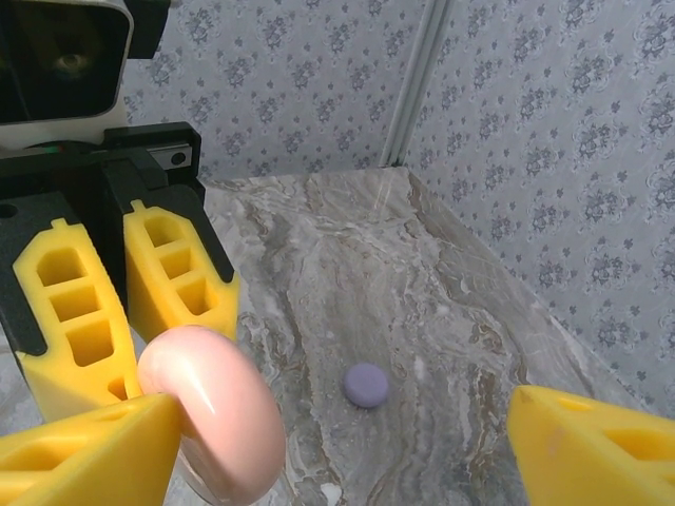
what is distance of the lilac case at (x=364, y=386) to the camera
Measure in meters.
~0.44 meters.

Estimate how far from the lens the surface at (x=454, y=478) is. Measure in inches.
~16 inches.

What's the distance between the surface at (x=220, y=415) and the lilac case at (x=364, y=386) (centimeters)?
~37 centimeters.

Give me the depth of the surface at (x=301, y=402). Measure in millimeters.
~431 millimeters.

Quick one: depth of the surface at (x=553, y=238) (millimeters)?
~608 millimeters.

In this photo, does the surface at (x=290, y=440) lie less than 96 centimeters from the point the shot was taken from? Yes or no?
Yes.

